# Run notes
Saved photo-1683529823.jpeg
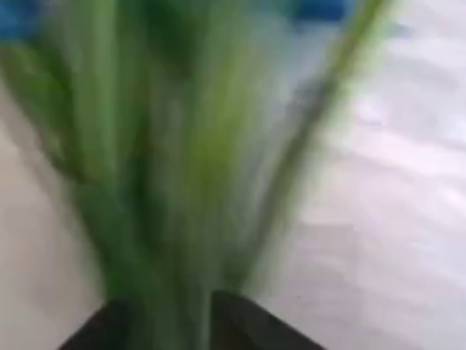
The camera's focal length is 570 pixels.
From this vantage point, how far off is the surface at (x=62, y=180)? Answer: The depth is 7.0 inches.
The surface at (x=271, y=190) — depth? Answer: The depth is 7.2 inches.
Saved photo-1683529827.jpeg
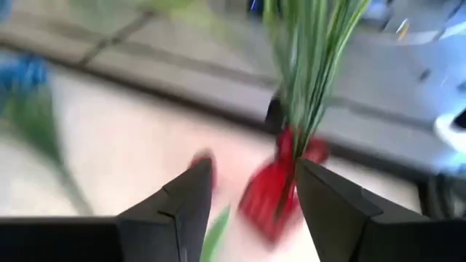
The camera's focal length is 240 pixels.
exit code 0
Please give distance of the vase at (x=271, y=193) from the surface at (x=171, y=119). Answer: Close to 7.1 inches.
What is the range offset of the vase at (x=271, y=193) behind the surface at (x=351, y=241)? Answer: Estimated 6.0 inches.
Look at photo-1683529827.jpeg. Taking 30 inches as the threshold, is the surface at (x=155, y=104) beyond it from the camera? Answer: no
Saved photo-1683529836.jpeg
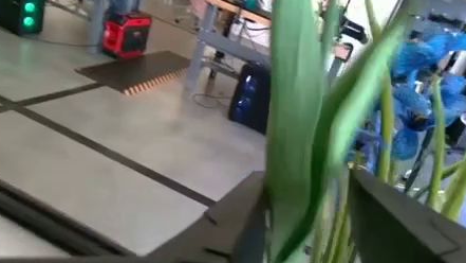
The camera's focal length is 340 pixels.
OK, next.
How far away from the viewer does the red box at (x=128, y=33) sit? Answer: The camera is 128.5 inches from the red box at (x=128, y=33).
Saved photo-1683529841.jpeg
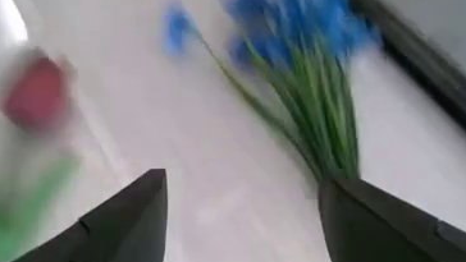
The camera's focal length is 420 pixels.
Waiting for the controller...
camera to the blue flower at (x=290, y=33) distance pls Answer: Maybe 11.5 inches.
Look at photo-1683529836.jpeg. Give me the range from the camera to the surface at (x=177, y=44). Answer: The camera is 168.8 inches from the surface at (x=177, y=44).
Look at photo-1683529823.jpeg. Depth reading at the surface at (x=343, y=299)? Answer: 7.3 inches.
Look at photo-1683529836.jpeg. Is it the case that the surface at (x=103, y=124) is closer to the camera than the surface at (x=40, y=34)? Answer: yes
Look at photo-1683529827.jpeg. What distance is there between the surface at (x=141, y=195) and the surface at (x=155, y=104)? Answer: I get 5.6 inches.
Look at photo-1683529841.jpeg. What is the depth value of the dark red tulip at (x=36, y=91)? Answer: Roughly 8.9 inches.
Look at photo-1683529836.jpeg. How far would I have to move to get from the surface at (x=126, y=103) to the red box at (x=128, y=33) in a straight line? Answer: 38.4 inches or so.
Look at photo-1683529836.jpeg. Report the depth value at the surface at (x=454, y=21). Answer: I'd estimate 93.6 inches.
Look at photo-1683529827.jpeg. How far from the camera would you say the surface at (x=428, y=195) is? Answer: Roughly 10.6 inches.
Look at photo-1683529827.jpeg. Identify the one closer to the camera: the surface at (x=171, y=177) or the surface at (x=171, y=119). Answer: The surface at (x=171, y=177) is the nearer one.
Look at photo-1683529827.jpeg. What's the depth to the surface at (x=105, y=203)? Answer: Somewhere near 9.6 inches.
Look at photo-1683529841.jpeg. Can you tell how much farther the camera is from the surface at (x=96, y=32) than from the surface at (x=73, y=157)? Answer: 2.2 inches more distance.
